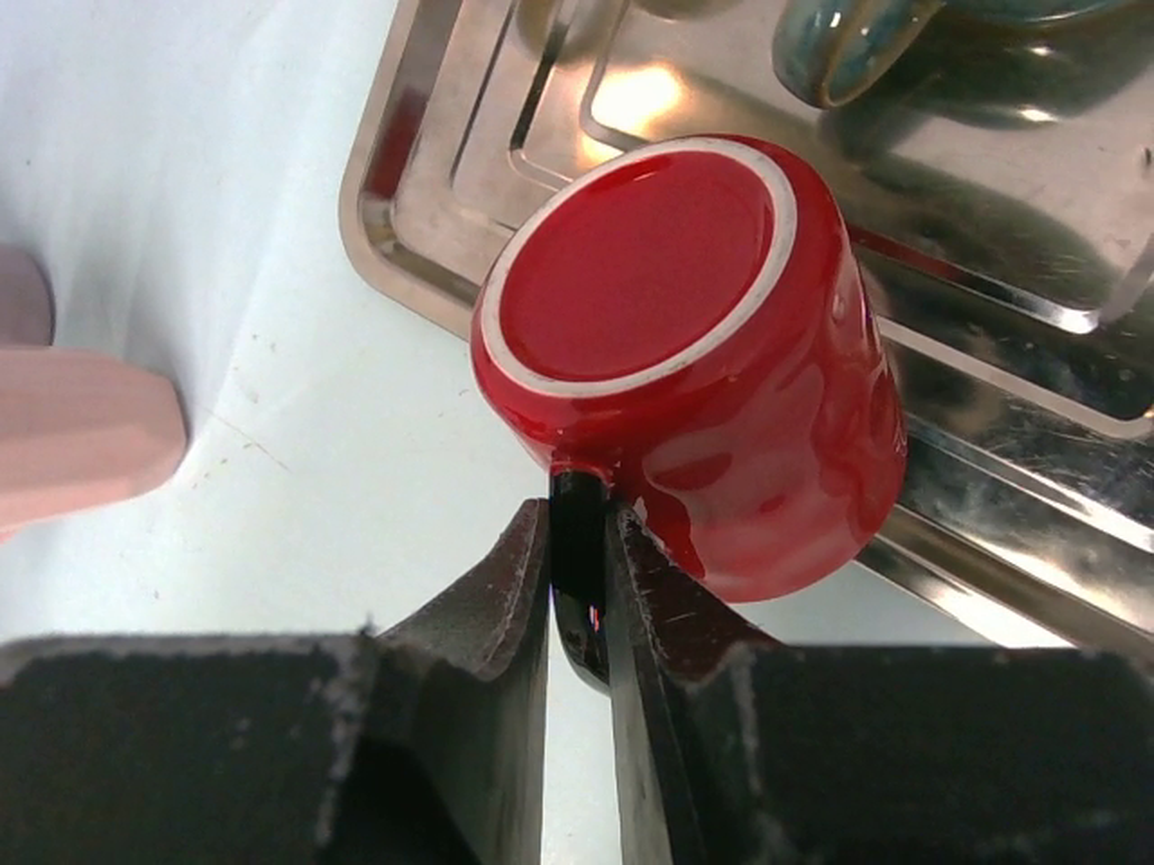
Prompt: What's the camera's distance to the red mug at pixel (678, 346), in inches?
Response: Approximately 5 inches

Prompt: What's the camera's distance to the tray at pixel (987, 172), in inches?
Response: Approximately 8 inches

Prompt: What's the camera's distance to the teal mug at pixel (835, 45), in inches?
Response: Approximately 6 inches

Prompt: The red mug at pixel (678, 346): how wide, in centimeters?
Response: Approximately 8 centimeters

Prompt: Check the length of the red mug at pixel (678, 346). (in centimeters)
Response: Approximately 11 centimeters

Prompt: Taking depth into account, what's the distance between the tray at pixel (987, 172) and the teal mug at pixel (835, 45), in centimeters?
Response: Approximately 7 centimeters

